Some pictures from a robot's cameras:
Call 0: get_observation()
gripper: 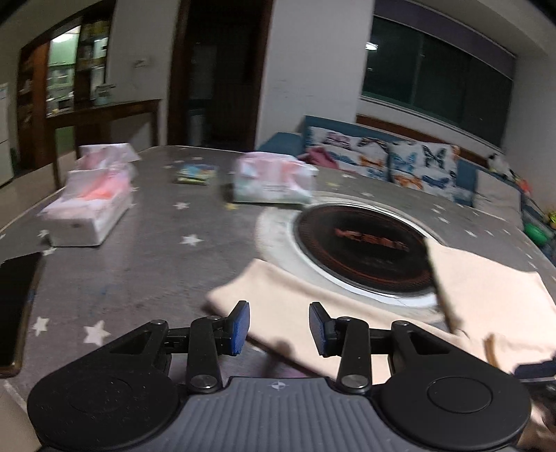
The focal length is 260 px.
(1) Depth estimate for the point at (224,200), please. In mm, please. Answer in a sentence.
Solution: The camera is 397 millimeters from the point at (224,200).
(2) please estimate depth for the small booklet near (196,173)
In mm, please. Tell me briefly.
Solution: Close to 446 millimeters.
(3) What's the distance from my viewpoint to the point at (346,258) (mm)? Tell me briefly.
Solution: Looks like 311 millimeters.
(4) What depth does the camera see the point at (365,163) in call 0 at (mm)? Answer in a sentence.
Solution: The camera is 1705 millimeters from the point at (365,163) in call 0.
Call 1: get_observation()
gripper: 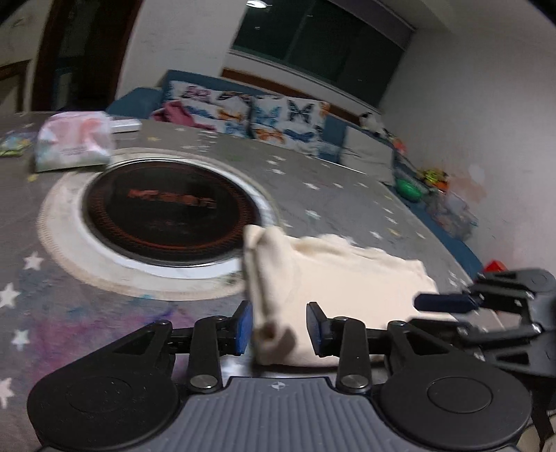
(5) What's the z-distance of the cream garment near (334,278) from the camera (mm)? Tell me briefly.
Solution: About 260 millimeters.
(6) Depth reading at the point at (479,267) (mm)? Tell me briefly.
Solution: 1550 millimeters.
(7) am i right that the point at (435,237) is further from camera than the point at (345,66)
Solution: no
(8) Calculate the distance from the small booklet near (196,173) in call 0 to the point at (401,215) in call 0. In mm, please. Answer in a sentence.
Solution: The distance is about 395 millimeters.
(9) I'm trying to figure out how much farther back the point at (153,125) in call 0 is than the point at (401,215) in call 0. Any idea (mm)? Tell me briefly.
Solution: 1550 millimeters more distance.
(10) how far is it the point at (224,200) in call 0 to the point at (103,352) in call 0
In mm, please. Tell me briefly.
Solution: About 352 millimeters apart.
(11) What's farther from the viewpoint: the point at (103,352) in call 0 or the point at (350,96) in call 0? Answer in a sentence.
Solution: The point at (350,96) in call 0 is more distant.
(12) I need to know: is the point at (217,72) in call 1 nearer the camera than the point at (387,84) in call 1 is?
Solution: yes
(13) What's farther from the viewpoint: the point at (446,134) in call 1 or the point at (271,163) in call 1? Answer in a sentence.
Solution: The point at (446,134) in call 1, it's more distant.
